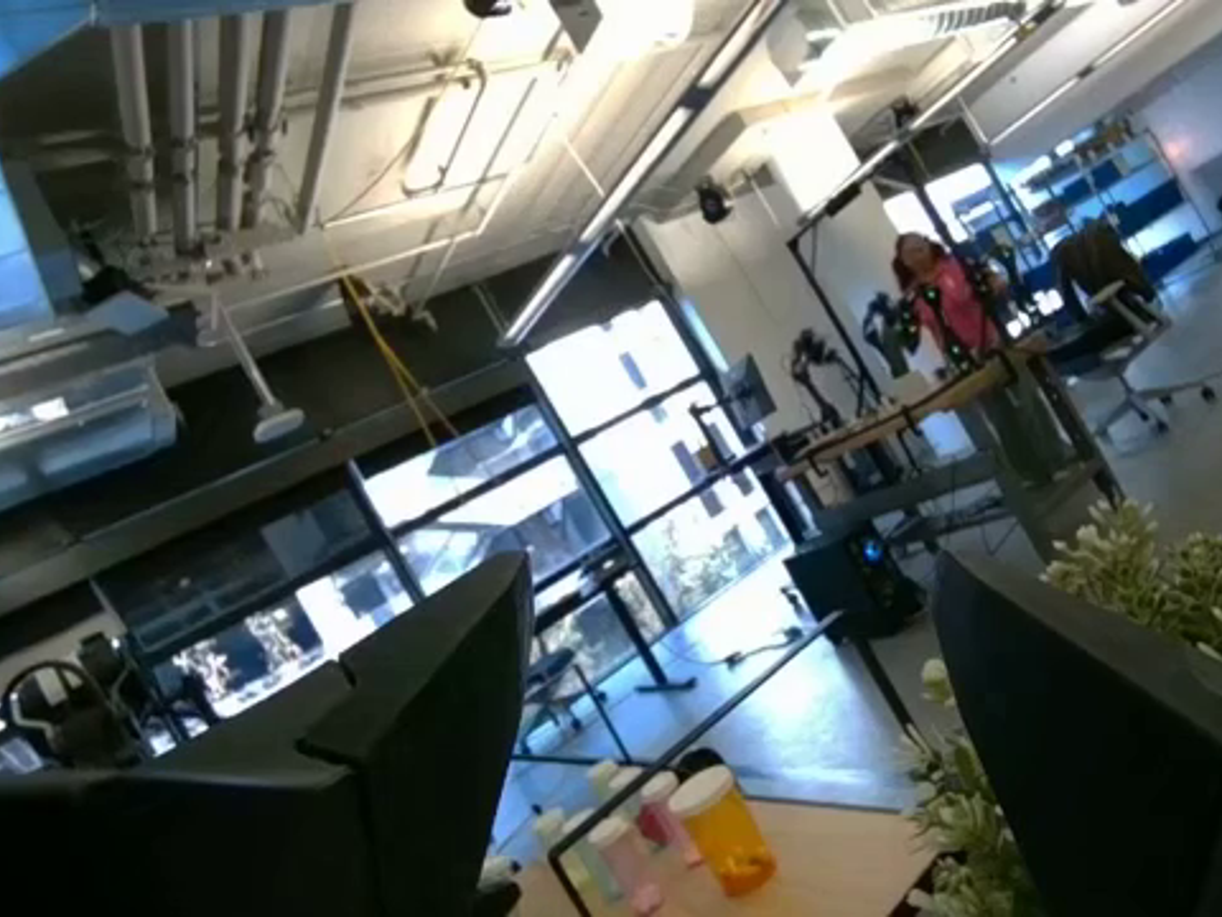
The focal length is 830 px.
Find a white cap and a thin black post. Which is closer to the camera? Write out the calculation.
White cap: at (698, 793), depth ≈ 53.0 cm
Thin black post: at (355, 472), depth ≈ 370.1 cm
Depths: 53.0 < 370.1
Answer: white cap
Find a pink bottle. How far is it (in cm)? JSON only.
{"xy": [614, 839], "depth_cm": 58.1}
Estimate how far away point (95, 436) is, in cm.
307.2
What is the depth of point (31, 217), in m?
2.034
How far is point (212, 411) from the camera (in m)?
3.522
